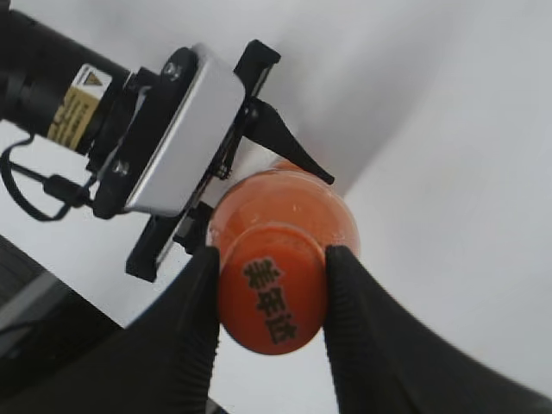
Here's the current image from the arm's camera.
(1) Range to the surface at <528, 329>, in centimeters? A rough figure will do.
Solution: 34cm
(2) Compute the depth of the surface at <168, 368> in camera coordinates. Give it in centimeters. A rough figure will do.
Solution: 7cm
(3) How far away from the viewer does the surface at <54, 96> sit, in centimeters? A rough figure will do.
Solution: 21cm
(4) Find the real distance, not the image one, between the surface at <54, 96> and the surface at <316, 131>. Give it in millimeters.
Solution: 186mm
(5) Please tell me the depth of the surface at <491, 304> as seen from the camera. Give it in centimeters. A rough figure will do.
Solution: 34cm
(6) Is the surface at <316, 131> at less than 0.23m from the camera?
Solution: No
